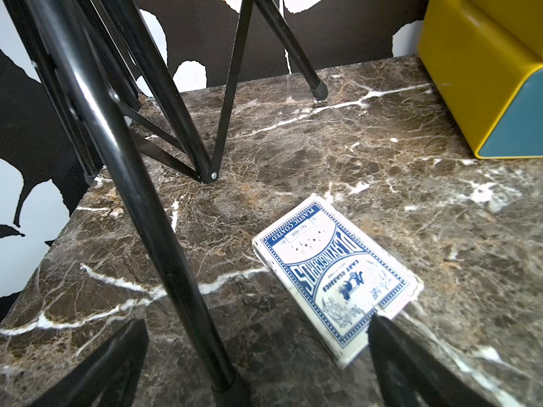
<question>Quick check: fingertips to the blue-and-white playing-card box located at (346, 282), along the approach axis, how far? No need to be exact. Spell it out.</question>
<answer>four centimetres</answer>
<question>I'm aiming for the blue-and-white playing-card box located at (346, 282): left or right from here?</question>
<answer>right</answer>
